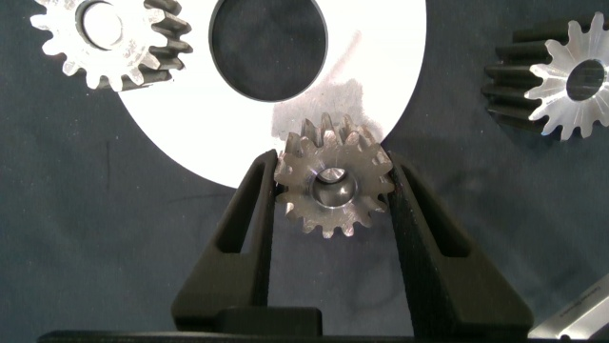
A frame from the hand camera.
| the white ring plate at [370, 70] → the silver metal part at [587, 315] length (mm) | 299 |
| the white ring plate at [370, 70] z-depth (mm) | 145 |
